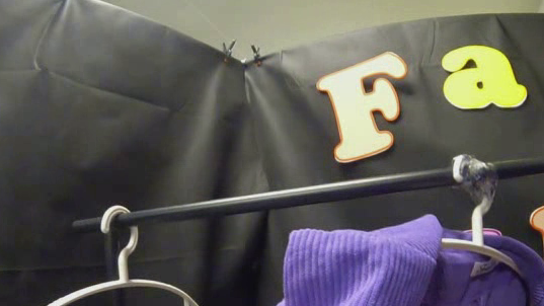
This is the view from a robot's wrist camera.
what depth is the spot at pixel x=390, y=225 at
Approx. 74.8 centimetres.
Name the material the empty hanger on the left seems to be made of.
Plastic
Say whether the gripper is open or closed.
The gripper can't be seen in this photo, so there's no telling whether it is open or closed.
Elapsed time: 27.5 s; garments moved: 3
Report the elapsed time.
The elapsed time is 27.5 s.
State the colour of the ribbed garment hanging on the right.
Purple
